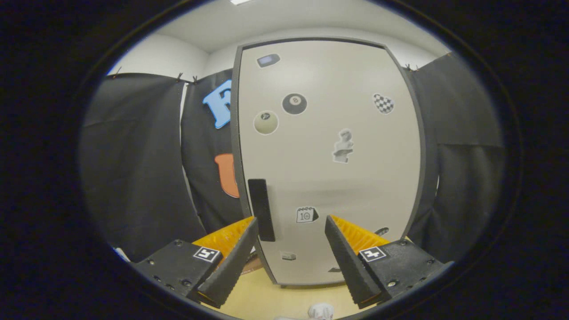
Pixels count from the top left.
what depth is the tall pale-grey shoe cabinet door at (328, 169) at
0.241 metres.
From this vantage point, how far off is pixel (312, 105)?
0.225 metres.
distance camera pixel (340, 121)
0.224 metres.
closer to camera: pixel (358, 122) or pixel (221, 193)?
Pixel (358, 122).
